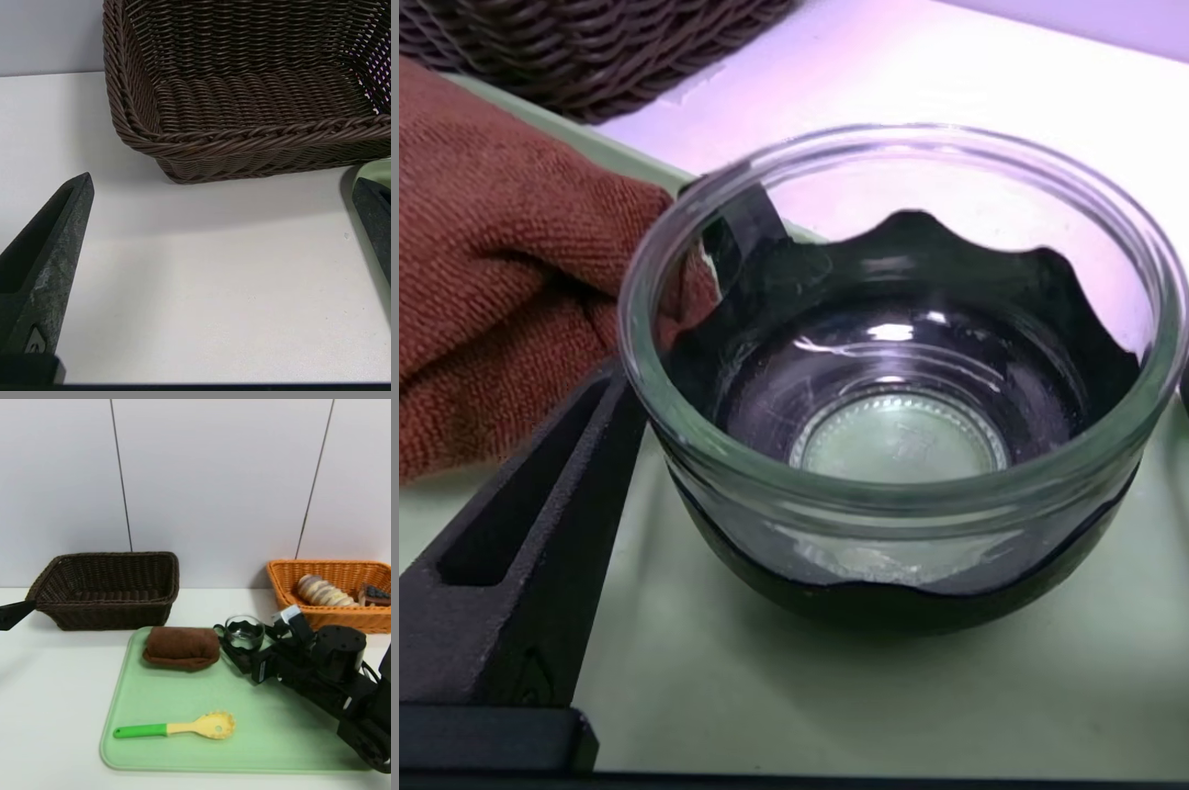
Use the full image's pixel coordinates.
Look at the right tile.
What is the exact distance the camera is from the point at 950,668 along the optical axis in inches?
4.35

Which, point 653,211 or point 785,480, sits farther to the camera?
point 653,211

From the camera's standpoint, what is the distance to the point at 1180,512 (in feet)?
0.40

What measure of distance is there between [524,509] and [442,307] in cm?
3.9

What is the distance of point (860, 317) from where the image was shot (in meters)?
0.13

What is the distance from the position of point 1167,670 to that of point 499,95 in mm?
237

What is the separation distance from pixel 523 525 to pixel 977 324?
3.16 inches

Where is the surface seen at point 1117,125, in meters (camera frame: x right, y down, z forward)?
(0.105, -0.088, 0.224)

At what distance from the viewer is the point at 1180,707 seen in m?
0.10

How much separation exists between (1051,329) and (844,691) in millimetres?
68

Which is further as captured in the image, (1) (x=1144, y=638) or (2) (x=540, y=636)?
(1) (x=1144, y=638)

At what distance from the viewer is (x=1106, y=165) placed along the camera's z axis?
20.9 centimetres

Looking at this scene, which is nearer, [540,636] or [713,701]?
[540,636]

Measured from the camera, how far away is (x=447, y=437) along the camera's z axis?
12.0 centimetres

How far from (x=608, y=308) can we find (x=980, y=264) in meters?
0.07

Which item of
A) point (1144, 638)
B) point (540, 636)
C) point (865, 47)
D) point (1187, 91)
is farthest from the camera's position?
point (865, 47)

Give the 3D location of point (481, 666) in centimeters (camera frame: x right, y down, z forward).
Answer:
(-2.8, 2.5, 6.7)

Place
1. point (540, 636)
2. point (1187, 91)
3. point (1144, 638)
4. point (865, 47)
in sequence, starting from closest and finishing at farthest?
1. point (540, 636)
2. point (1144, 638)
3. point (1187, 91)
4. point (865, 47)

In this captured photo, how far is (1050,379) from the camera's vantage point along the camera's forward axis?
11.7cm

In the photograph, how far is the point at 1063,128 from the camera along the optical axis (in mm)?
225

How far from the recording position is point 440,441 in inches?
4.69

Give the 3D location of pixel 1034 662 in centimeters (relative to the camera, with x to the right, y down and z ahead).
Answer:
(3.8, 4.2, 10.9)
